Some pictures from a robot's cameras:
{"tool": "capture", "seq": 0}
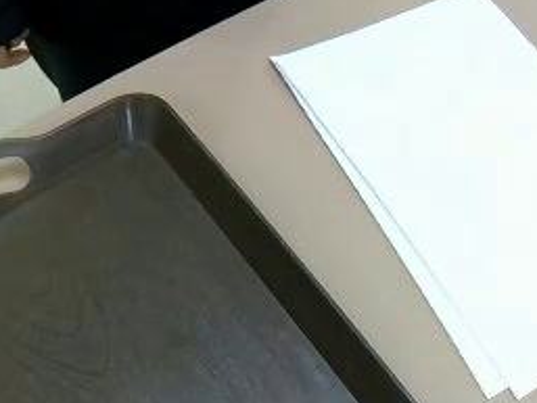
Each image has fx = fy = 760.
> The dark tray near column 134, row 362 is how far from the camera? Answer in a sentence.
The dark tray near column 134, row 362 has a depth from the camera of 44.1 cm.
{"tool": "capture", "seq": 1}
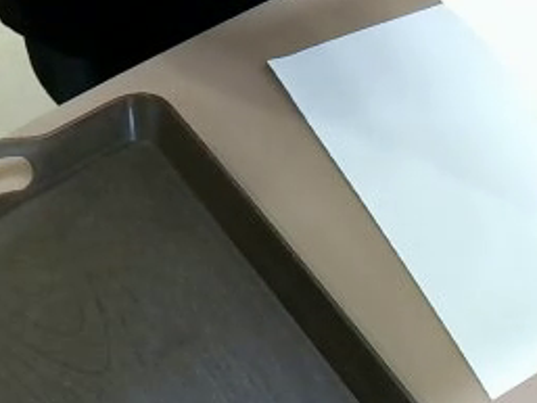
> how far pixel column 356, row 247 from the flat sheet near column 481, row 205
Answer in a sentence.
As the crow flies, pixel column 356, row 247 to the flat sheet near column 481, row 205 is 10.2 cm.
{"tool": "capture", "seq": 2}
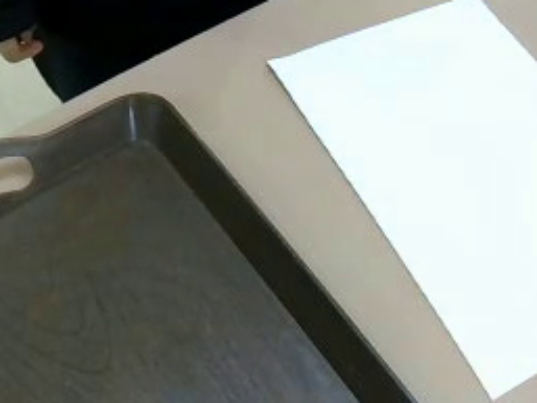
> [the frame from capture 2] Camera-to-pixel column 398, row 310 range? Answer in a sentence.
Relative to the camera, pixel column 398, row 310 sits at a depth of 47.9 cm.
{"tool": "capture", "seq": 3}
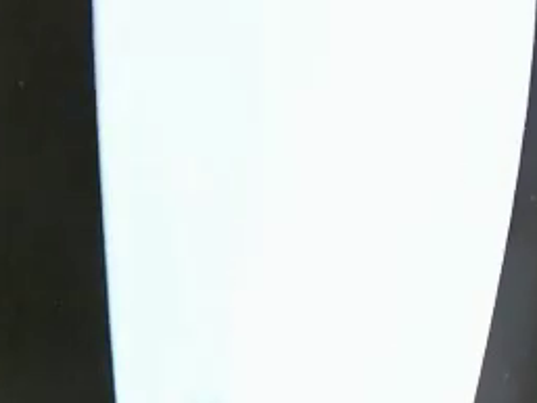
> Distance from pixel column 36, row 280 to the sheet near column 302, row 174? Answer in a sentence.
The distance from the sheet near column 302, row 174 to pixel column 36, row 280 is 7.9 cm.
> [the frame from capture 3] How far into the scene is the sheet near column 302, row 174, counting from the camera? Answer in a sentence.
The sheet near column 302, row 174 lies at roughly 21.4 cm from the camera.
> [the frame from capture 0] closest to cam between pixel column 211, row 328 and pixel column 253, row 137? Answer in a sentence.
Depth-wise, of pixel column 211, row 328 and pixel column 253, row 137, the nearer is pixel column 211, row 328.
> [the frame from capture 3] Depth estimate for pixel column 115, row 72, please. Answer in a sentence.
Along the camera's viewing axis, pixel column 115, row 72 is 18.0 cm out.
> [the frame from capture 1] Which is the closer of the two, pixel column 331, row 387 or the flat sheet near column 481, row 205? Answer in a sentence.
Looking at pixel column 331, row 387 and the flat sheet near column 481, row 205, the camera sits closer to pixel column 331, row 387.
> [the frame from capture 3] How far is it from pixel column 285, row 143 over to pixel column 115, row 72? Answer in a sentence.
The Euclidean distance from pixel column 285, row 143 to pixel column 115, row 72 measures 5.3 cm.
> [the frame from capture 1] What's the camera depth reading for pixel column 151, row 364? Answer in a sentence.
The range from the camera to pixel column 151, row 364 is 44.1 cm.
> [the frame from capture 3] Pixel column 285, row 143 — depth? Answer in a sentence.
The z-distance from the camera to pixel column 285, row 143 is 20.8 cm.
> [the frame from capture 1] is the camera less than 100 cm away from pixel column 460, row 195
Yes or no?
yes
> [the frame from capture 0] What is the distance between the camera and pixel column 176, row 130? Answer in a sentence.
The camera is separated from pixel column 176, row 130 by 50.3 cm.
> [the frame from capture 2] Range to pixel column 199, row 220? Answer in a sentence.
The distance from the camera to pixel column 199, row 220 is 49.3 cm.
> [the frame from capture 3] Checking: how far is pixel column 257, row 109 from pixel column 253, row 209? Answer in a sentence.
The 3D distance between pixel column 257, row 109 and pixel column 253, row 209 comes to 2.8 cm.
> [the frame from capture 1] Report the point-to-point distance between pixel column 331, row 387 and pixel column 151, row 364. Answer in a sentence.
Measured in 3D, the distance from pixel column 331, row 387 to pixel column 151, row 364 is 10.9 cm.
